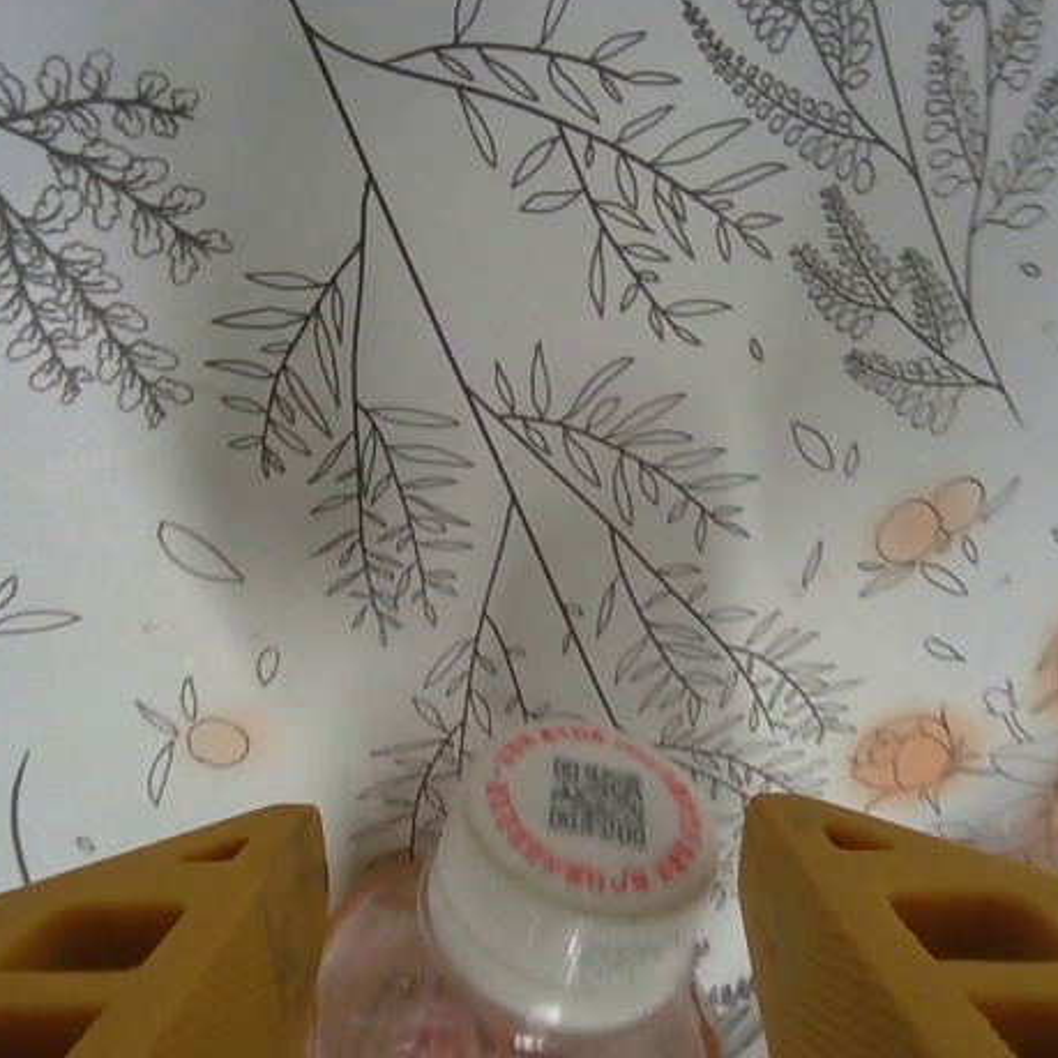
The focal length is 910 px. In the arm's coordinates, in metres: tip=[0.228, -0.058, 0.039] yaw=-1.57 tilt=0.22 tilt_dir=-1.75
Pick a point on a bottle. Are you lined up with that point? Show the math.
Bottle: at (538, 936)
Spot straight below the gripper: (534, 843)
Error right in the image ≈ -0.002 m
Error up in the image ≈ -0.002 m
Image right, in the arm's axes = (cos(yaw), sin(yaw)) = (cos(-1.57), sin(-1.57)) = (0.001, -1.000)
Image up, in the arm's axes = (-sin(yaw), cos(yaw)) = (1.000, 0.001)
Move = error right × image right + error up × image up = -0.002 × (0.001, -1.000) + (-0.002) × (1.000, 0.001) = (-0.002, 0.002) m
Goal = tip + move = (0.228, -0.058) + (-0.002, 0.002) = (0.226, -0.056) m
Distance to move = √((-0.002)² + 0.002²) = 0.003 m
Lined up (within 0.02 m)? 0.003 < 0.02, so yes
